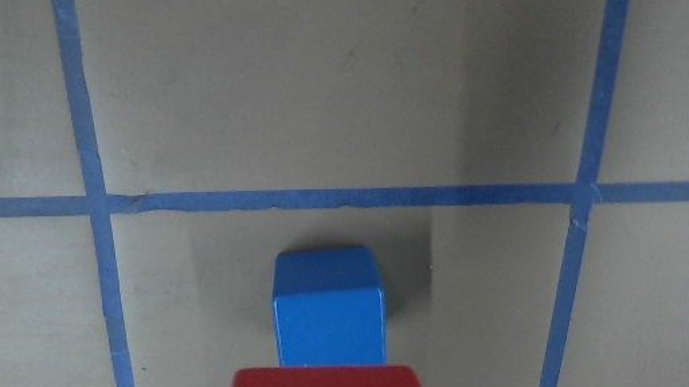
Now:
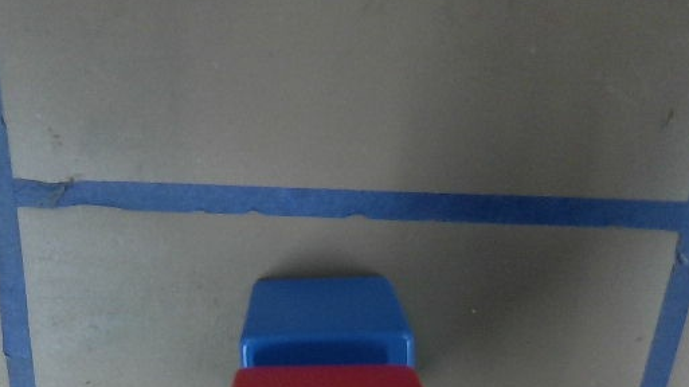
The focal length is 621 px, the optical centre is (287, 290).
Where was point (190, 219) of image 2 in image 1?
[229, 215]
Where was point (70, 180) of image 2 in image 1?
[146, 193]
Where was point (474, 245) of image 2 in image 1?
[428, 221]
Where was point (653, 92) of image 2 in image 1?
[544, 110]
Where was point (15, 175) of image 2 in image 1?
[108, 192]
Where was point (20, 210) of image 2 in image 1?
[112, 215]
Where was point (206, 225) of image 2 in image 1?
[241, 218]
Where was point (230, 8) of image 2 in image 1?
[251, 73]
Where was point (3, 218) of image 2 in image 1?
[100, 222]
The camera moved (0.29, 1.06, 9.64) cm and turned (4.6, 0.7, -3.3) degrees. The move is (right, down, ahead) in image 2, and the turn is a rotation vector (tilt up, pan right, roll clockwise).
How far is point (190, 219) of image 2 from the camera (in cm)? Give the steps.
In image 1: (229, 215)
Lens distortion: small
Corrected for the turn = (229, 215) rotated by (-4.6, -0.7, 3.3) degrees = (225, 262)
Disparity in y = 262 - 219 = 43 px
Pixels from centre = 262 - 290 = -28 px
Depth = (focal length * move down - pixels from centre * move ahead) / disparity = (621 * 1.06 - (-28) * 9.64) / 43 = (658.26 - (-269.92)) / 43 = 928.18 / 43 = 21.6 cm
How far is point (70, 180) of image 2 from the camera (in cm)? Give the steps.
In image 1: (146, 193)
Lens distortion: small
Corrected for the turn = (146, 193) rotated by (-4.6, -0.7, 3.3) degrees = (144, 235)
Disparity in x = 144 - 70 = 74 px
Pixels from centre = 144 - 287 = -143 px
Depth = (focal length * move right - pixels from centre * move ahead) / disparity = (621 * 0.29 - (-143) * 9.64) / 74 = (180.09 - (-1378.52)) / 74 = 1558.61 / 74 = 21.1 cm
